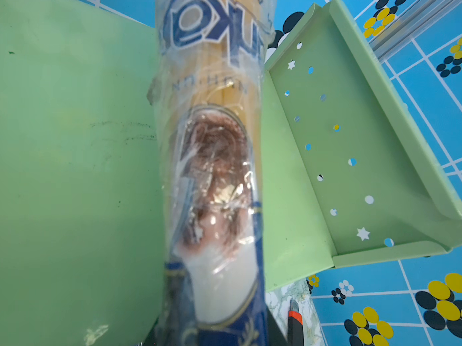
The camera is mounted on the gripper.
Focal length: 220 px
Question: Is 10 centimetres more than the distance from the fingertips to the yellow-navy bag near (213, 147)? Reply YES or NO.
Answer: YES

